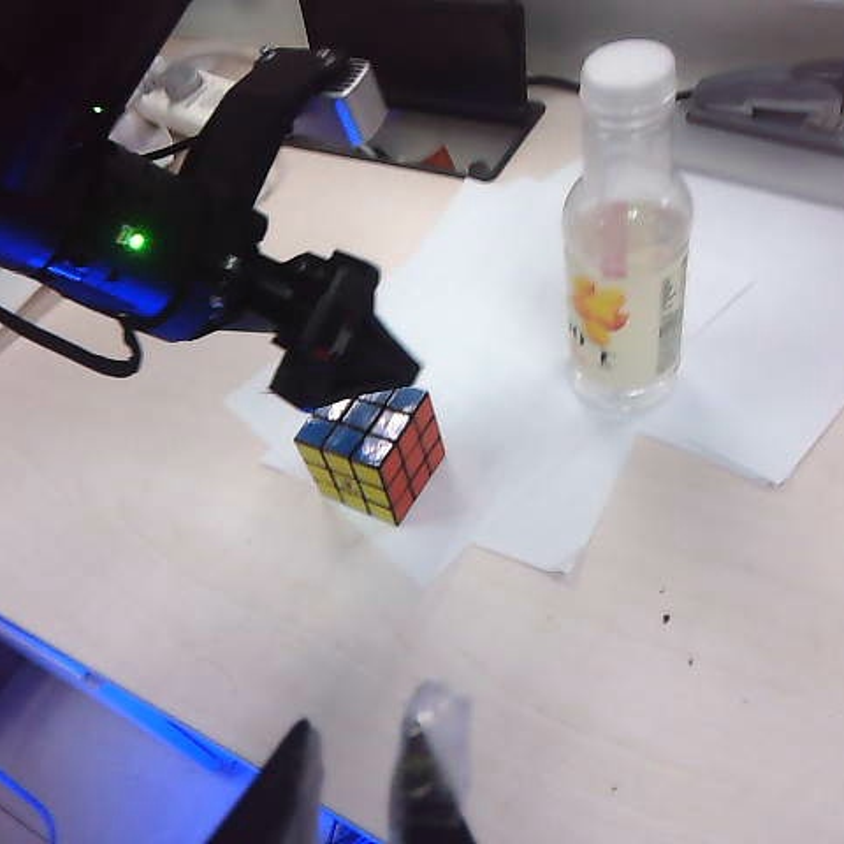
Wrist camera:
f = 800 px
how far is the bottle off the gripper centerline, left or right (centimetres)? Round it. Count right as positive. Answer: 10
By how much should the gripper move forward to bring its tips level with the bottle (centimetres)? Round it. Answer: 32
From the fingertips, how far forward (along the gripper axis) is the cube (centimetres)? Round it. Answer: 29
